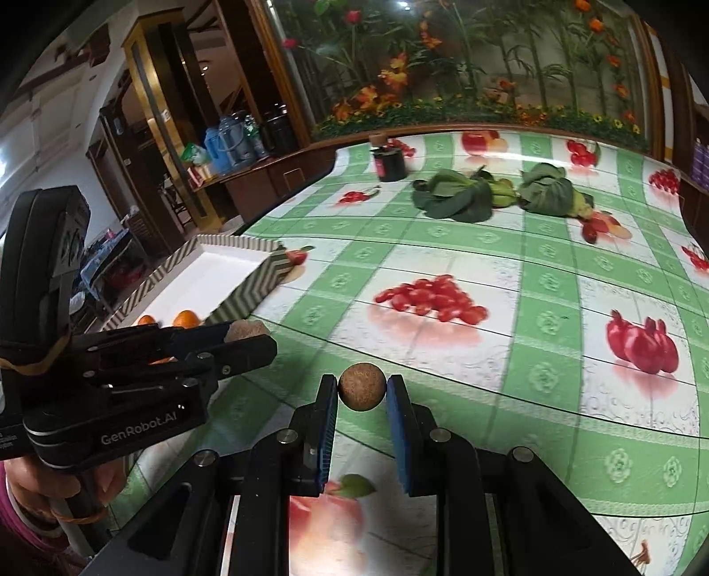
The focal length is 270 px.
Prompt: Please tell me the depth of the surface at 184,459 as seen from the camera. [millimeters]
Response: 165 millimeters

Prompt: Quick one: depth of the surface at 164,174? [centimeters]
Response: 318.4 centimeters

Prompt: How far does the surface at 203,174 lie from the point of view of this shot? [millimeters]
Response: 1559 millimeters

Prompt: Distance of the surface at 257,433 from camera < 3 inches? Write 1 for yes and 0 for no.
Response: 0

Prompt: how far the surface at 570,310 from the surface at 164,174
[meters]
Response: 5.020 meters

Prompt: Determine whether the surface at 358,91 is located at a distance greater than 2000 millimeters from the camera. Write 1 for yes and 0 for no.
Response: 0

